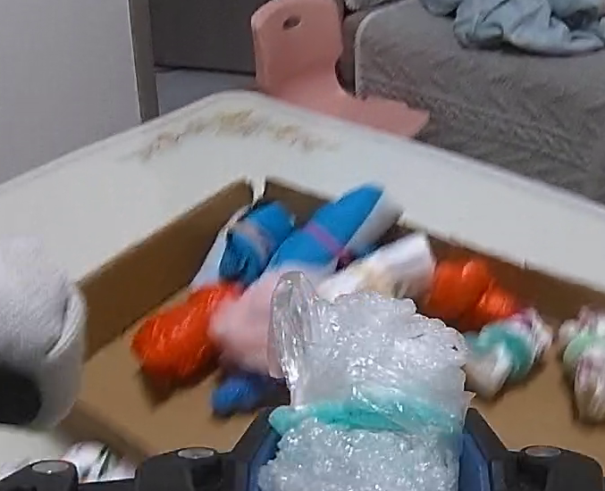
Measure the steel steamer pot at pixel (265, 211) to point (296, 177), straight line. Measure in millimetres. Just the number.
Steel steamer pot not visible.

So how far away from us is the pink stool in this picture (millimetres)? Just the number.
1189

